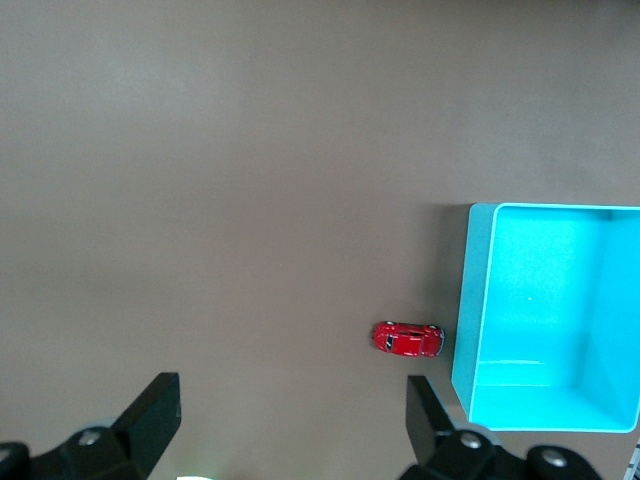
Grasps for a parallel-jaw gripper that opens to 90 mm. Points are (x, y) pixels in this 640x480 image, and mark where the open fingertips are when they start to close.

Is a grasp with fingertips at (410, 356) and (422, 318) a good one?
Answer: Yes

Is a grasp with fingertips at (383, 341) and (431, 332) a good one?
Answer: No

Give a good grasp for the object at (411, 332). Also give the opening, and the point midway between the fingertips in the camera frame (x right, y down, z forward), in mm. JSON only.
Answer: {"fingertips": [[405, 362], [410, 310]], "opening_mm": 88, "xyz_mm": [135, 150, 607]}

